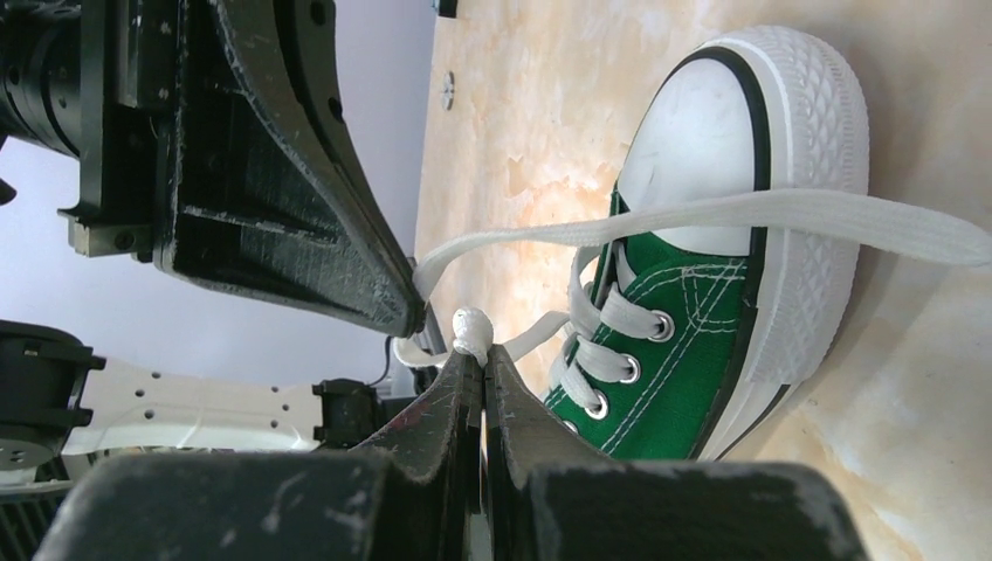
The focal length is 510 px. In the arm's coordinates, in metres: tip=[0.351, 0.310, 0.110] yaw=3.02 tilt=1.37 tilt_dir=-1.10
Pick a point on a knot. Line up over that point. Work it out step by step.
Knot: pixel (473, 326)
Spot straight below the gripper: (587, 351)
Gap right in the picture ≈ 0.010 m (as if seen from straight overhead; perspective puts the point's pixel left of the landing spot)
Gap up in the picture ≈ 0.008 m
Picture right, in the arm's axes = (cos(yaw), sin(yaw)) = (cos(3.02), sin(3.02)) = (-0.993, 0.121)
Picture up, in the arm's axes = (-sin(yaw), cos(yaw)) = (-0.121, -0.993)
Move = gap right × picture right + gap up × picture up = 0.010 × (-0.993, 0.121) + 0.008 × (-0.121, -0.993) = (-0.011, -0.007) m
Target = tip + move = (0.351, 0.310) + (-0.011, -0.007) = (0.340, 0.303) m
Distance to move = √((-0.011)² + (-0.007)²) = 0.013 m
Lined up to begin with (within 0.02 m)? 0.013 < 0.02, so yes
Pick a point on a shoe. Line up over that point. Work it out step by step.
Shoe: pixel (704, 316)
Spot straight below the gripper: (587, 351)
Gap right in the picture ≈ 0.031 m
Gap up in the picture ≈ 0.011 m
Picture right, in the arm's axes = (cos(yaw), sin(yaw)) = (cos(3.02), sin(3.02)) = (-0.993, 0.121)
Picture up, in the arm's axes = (-sin(yaw), cos(yaw)) = (-0.121, -0.993)
Move = gap right × picture right + gap up × picture up = 0.031 × (-0.993, 0.121) + 0.011 × (-0.121, -0.993) = (-0.032, -0.007) m
Target = tip + move = (0.351, 0.310) + (-0.032, -0.007) = (0.319, 0.303) m
Distance to move = √((-0.032)² + (-0.007)²) = 0.033 m
Lined up to begin with (within 0.02 m)? 0.033 ≥ 0.02, so no
